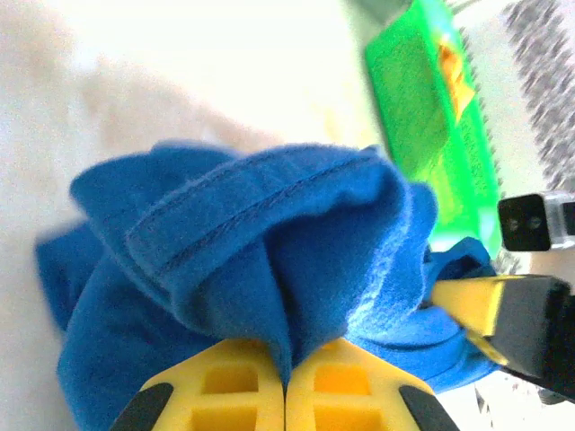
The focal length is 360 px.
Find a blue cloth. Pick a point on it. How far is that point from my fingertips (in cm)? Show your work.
Where the fingertips would meet: at (284, 347), depth ≈ 9.4 cm
Blue cloth: at (292, 247), depth ≈ 7.1 cm
Forward = object depth - fingertip depth = 7.1 - 9.4 = -2.3 cm
Right of the fingertips ≈ 0.1 cm
Down from the fingertips ≈ -2.8 cm
Total distance = sqrt(forward^2 + right^2 + down^2) = sqrt((-2.3)^2 + 0.1^2 + (-2.8)^2) = 3.6 cm
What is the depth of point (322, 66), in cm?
40.4
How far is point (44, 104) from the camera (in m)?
0.168
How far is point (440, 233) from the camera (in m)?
0.483
